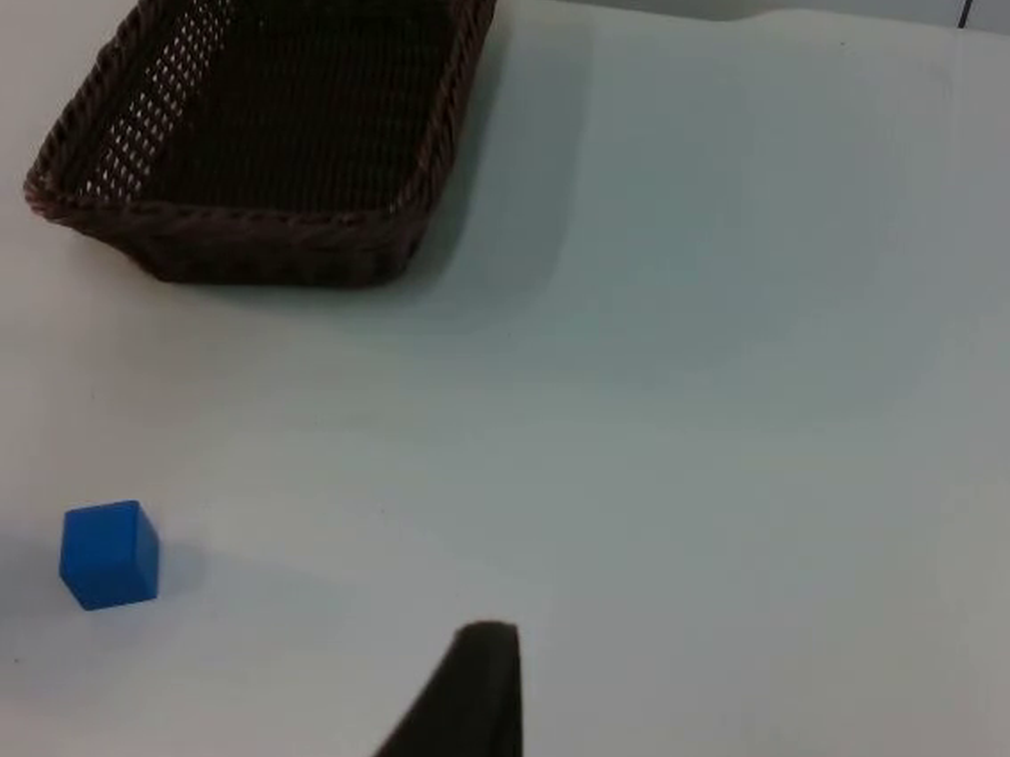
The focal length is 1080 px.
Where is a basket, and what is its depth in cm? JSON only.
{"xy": [285, 104], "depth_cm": 63.3}
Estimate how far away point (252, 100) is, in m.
0.636
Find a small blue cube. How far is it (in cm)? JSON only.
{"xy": [109, 554], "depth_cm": 42.0}
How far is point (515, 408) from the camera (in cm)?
50.5
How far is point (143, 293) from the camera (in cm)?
54.9
